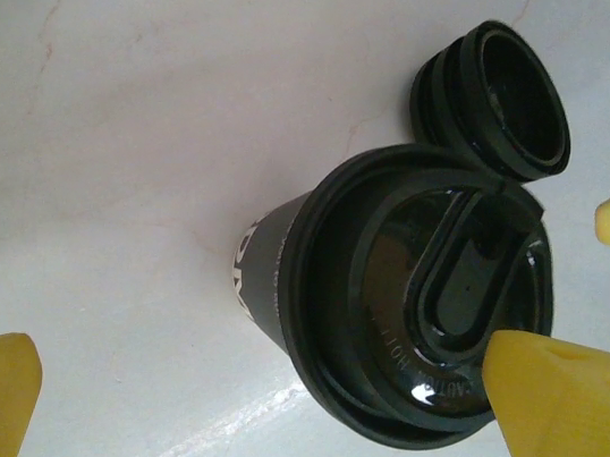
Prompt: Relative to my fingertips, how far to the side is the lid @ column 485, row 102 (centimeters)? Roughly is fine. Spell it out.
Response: Right: eleven centimetres

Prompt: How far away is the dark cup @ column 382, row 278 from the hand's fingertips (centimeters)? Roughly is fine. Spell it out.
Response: Four centimetres

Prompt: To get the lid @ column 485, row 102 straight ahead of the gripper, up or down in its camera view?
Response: Up

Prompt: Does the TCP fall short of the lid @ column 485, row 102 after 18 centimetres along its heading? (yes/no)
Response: No

